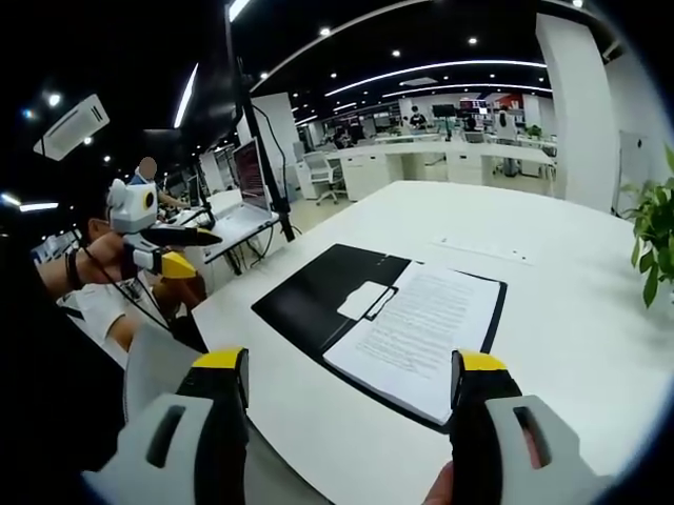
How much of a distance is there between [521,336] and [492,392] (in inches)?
11.94

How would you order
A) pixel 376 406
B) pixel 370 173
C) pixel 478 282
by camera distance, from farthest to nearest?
pixel 370 173, pixel 478 282, pixel 376 406

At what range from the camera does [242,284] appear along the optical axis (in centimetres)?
60.6

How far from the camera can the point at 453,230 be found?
1.957ft

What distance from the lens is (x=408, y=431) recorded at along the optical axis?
0.209 m

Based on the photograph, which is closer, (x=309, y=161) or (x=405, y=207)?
(x=405, y=207)

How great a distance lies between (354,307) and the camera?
0.430 metres

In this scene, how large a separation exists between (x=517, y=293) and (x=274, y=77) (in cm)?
494.7

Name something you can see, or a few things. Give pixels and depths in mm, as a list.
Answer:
- pages (421,327): 341 mm

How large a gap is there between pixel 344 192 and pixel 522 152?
2.749 metres

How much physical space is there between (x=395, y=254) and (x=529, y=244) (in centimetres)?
38.7

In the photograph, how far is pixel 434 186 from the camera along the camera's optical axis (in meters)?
0.988

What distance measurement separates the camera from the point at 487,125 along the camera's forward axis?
3.325m

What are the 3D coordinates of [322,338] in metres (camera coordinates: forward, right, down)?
(0.382, -0.041, 0.145)

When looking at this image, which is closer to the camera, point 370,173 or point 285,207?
point 285,207

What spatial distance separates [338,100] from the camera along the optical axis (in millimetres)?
4682

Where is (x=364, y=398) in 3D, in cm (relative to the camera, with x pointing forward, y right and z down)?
(26.8, 2.7, 19.8)

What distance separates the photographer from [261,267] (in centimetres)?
66.4
